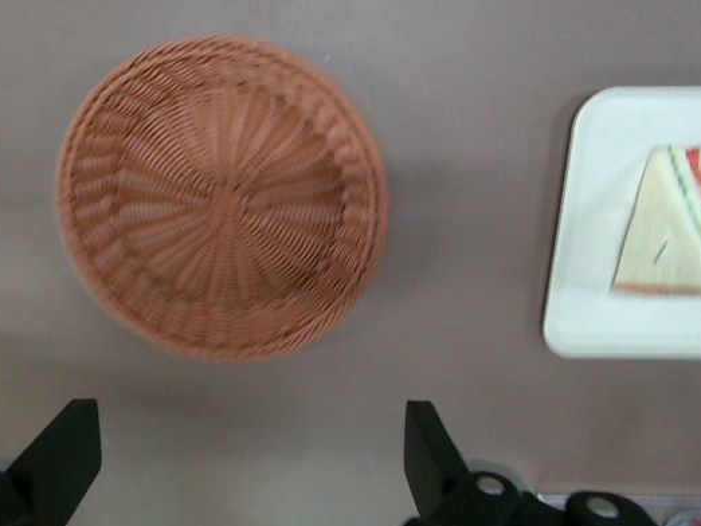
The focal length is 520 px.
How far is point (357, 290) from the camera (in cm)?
47.7
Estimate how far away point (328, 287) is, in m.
0.499
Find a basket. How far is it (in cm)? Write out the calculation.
Location: (224, 180)
Edges: (58, 197), (386, 197)
Size in pixels = 386 - 58 = 328 px
Real size ≈ 29.0 cm
Distance = focal length × real size / size in pixels = 520 × 29.0 / 328 = 46.0 cm
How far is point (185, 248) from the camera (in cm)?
52.1
